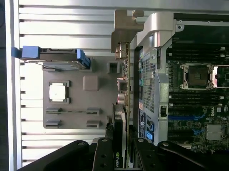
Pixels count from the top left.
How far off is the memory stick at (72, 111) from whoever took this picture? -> Looks like 39.3 centimetres.
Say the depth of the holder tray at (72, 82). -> Depth: 39.2 centimetres.
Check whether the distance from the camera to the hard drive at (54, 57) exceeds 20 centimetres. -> Yes.
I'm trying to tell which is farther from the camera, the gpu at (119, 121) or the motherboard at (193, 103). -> The motherboard is the more distant one.
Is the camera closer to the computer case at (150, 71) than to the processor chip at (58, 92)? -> Yes.
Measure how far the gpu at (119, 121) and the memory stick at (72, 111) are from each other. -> I get 28.9 centimetres.
